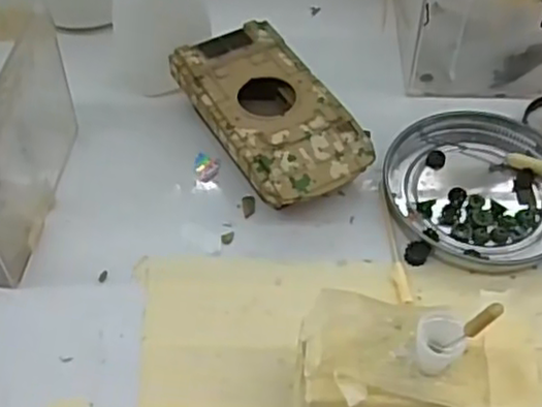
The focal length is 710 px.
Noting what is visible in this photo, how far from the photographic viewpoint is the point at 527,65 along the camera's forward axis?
32.5 cm

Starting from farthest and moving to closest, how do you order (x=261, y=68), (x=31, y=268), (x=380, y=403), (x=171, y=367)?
(x=261, y=68) > (x=31, y=268) > (x=171, y=367) > (x=380, y=403)

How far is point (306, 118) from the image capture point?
294mm

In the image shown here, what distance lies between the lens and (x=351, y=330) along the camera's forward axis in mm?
220

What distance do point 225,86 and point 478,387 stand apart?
163 mm

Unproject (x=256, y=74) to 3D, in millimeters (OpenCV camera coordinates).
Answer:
(-6, -56, 311)

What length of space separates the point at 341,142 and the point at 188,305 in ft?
0.291

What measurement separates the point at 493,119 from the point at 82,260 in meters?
0.186

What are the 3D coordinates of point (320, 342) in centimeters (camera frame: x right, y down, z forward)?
(1.5, 4.2, 21.4)

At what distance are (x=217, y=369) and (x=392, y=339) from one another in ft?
0.214

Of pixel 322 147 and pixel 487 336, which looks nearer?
pixel 487 336

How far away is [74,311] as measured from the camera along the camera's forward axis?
0.265 m

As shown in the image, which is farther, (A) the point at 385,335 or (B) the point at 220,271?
(B) the point at 220,271

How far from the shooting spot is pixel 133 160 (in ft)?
1.022

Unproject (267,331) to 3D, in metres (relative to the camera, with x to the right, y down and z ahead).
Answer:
(-0.001, 0.046, 0.259)

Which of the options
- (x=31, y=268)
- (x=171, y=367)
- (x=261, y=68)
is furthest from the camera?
(x=261, y=68)

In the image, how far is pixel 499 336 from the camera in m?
0.221

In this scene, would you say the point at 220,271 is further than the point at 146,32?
No

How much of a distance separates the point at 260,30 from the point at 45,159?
4.41 inches

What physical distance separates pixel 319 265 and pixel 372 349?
6.3 cm

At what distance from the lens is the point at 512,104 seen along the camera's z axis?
325 mm

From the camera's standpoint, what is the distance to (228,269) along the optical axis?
27.6cm

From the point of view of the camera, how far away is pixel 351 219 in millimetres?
291
